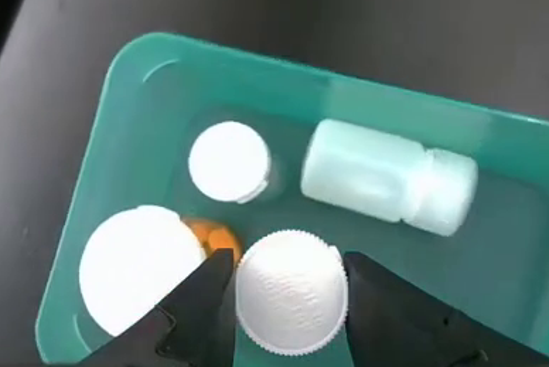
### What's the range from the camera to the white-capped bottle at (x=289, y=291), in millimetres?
94 mm.

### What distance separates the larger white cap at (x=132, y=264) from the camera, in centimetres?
14.6 cm.

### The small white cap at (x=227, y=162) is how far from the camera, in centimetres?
14.9 cm.

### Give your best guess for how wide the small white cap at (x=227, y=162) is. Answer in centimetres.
2.7 cm.

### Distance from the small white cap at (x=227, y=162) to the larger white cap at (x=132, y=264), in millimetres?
44 mm.

